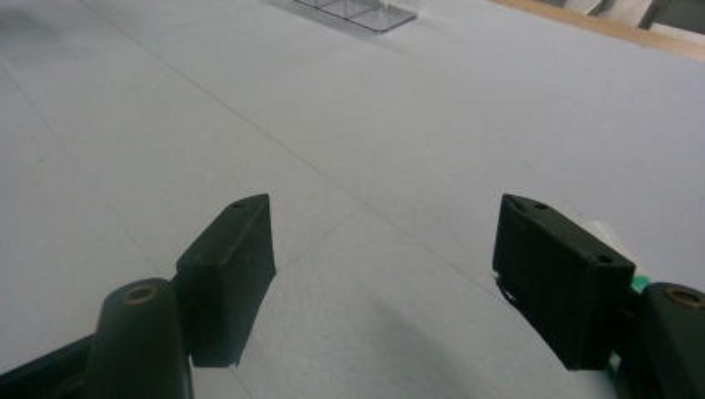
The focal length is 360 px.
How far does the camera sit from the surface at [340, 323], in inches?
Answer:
roughly 5.7 in
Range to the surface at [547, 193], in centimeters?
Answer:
roughly 19.3 cm
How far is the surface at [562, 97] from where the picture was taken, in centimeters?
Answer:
roughly 25.6 cm
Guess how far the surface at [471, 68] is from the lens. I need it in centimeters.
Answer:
roughly 28.1 cm
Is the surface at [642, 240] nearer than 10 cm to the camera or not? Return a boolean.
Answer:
false
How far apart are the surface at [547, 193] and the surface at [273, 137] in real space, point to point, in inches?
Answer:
roughly 6.3 in
